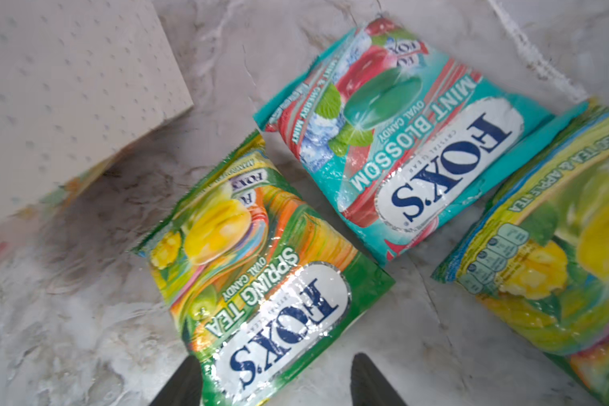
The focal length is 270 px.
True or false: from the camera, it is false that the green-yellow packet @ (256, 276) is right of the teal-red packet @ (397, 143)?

true

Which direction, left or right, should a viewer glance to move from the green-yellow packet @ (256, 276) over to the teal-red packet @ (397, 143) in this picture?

right

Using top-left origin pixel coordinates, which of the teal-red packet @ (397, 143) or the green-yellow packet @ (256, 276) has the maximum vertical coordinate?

the green-yellow packet

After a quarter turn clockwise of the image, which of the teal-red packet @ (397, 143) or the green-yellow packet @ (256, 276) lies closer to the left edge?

the green-yellow packet

